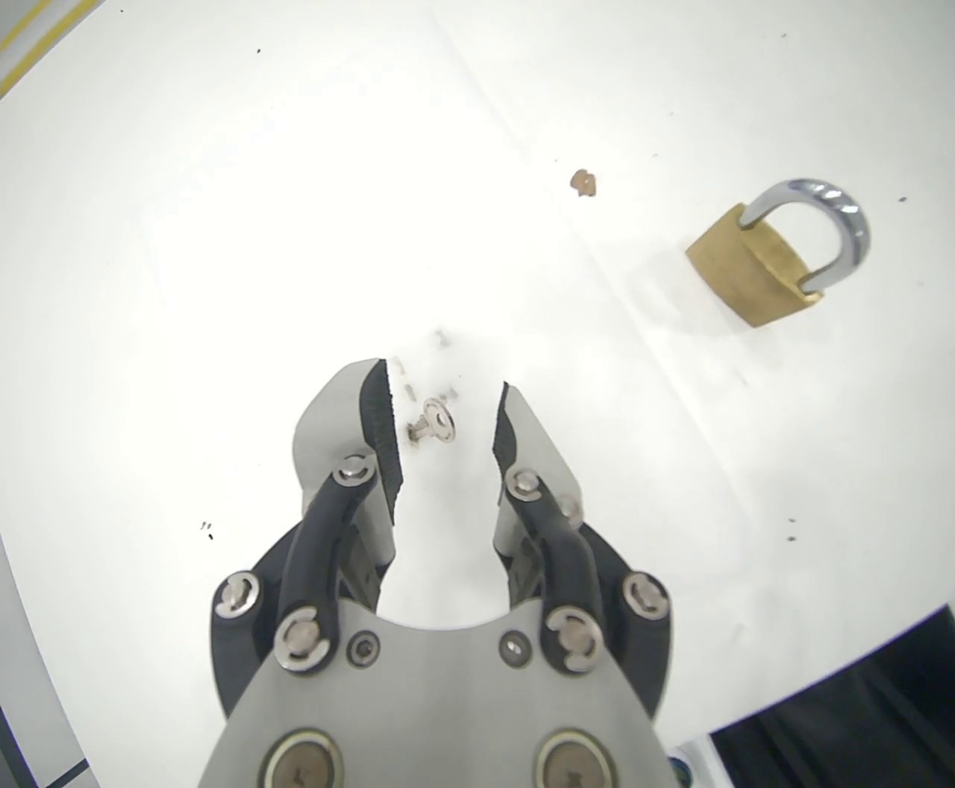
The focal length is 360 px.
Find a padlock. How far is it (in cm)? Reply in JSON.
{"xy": [762, 270], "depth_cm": 12.3}
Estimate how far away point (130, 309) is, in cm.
19.8
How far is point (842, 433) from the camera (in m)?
0.141
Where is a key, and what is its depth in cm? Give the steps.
Pixel: (430, 425)
Endpoints: (429, 398), (431, 436)
Size in pixels = sqrt((431 - 429)^2 + (436 - 398)^2) = 38 px
Physical size: about 1.8 cm
Depth = focal length * physical size / size in pixels = 360 * 1.8 / 38 = 17.1 cm
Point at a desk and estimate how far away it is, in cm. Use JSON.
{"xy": [225, 224], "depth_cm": 19.1}
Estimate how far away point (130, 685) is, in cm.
18.2
